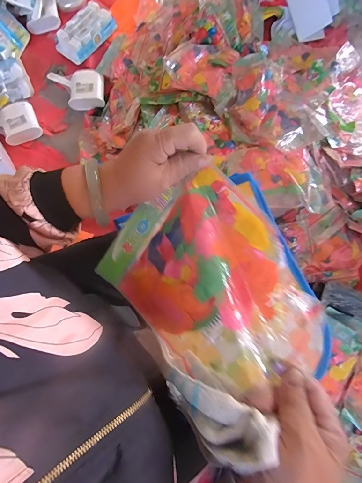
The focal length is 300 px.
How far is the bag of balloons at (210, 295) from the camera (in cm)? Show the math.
Edge pixels: (161, 195), (320, 378)
True span ≈ 24.4 cm
Apparent span = sqrt((320 - 161)^2 + (378 - 195)^2) = 242 px
Distance from the camera = focal length * true span / apparent span = 300 * 24.4 / 242 = 30.2 cm
